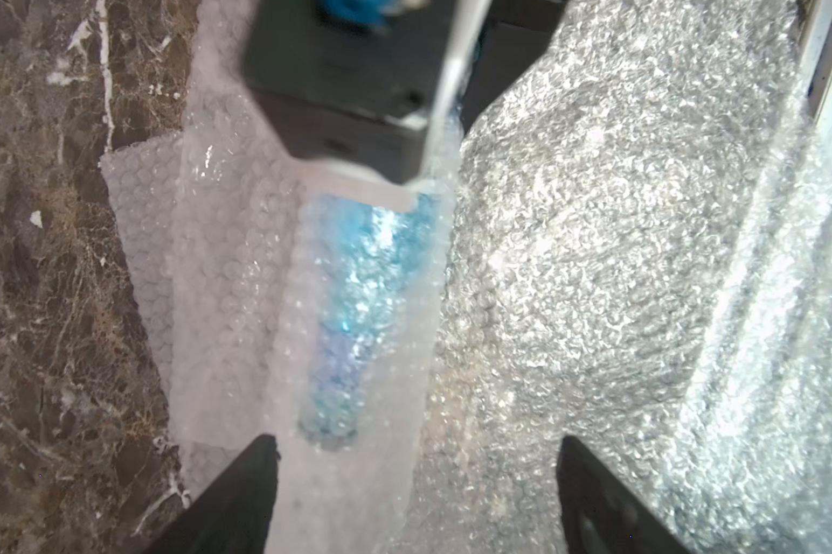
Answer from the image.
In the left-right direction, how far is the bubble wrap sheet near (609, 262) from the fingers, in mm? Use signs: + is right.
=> 112
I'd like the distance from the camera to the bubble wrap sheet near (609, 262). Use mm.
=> 208
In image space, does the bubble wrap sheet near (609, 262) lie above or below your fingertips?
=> above
